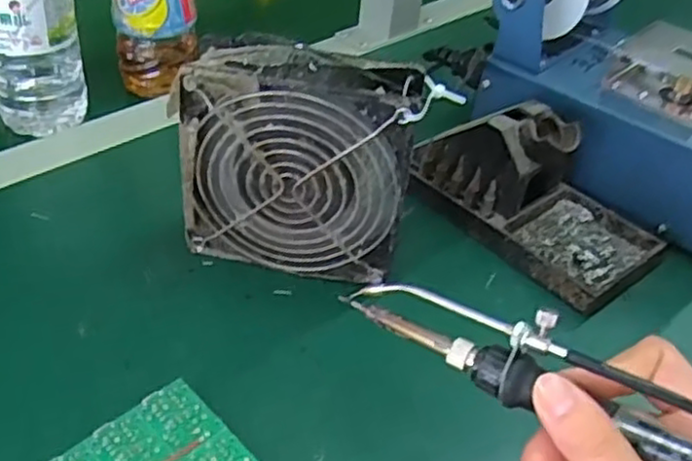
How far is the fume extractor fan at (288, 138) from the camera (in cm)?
39.0
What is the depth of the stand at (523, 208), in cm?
43.4
